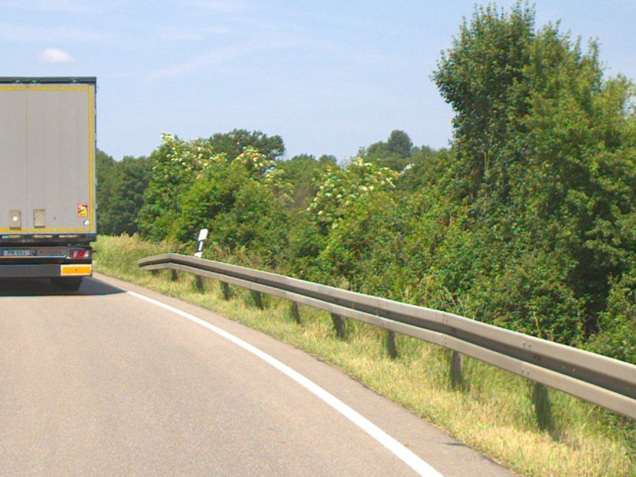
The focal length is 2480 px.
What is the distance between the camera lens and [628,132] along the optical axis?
1459 inches

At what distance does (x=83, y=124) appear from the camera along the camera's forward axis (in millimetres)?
44015

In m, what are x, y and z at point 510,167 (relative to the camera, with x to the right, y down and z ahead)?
(3.20, -1.18, 41.52)

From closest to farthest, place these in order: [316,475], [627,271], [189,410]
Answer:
[316,475]
[189,410]
[627,271]

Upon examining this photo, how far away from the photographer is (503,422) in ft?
59.0

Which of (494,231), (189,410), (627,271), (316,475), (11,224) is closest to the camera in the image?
(316,475)

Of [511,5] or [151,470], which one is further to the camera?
[511,5]

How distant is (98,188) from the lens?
4404cm

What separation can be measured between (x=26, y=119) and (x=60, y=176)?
1.16 m

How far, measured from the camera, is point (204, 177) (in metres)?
75.8

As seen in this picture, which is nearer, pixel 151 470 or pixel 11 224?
pixel 151 470

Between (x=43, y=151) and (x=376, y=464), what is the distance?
28959mm

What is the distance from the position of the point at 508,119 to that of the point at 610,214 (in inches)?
229

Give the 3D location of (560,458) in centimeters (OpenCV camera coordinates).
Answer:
(147, 132, 1511)

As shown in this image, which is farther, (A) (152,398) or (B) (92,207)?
(B) (92,207)

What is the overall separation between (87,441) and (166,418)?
6.26 ft

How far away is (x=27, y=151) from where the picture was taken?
43850 mm

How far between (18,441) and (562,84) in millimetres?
23574

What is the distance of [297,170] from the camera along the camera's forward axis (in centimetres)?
7604

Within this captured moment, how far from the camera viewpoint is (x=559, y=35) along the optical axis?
39.3 metres

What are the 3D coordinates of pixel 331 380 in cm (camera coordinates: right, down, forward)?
(12, 131, 2313)

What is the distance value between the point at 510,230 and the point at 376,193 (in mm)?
19426

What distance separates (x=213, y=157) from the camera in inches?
3010
